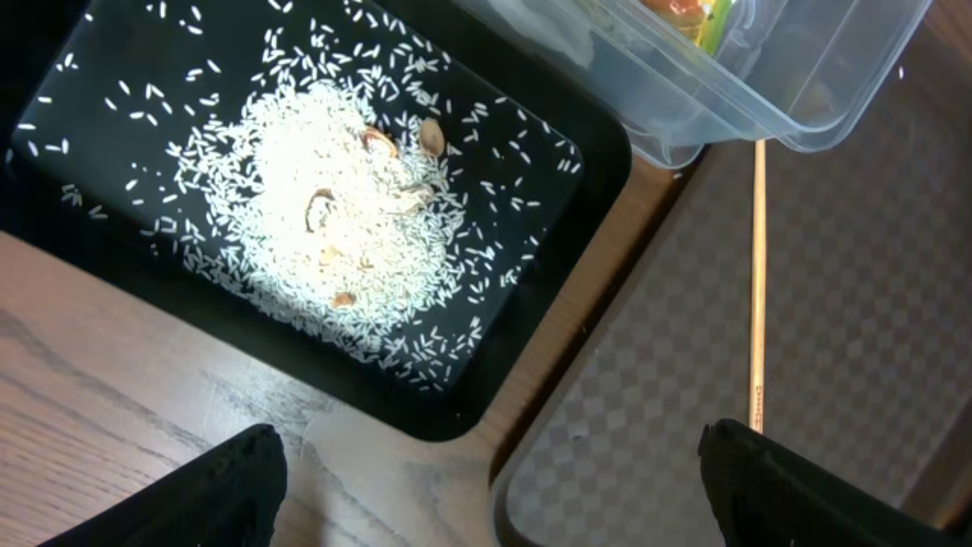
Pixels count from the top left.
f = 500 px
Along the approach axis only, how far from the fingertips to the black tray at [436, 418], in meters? approximately 0.134 m
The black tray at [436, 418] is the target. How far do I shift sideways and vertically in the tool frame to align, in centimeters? left 2.8 cm, down 11.5 cm
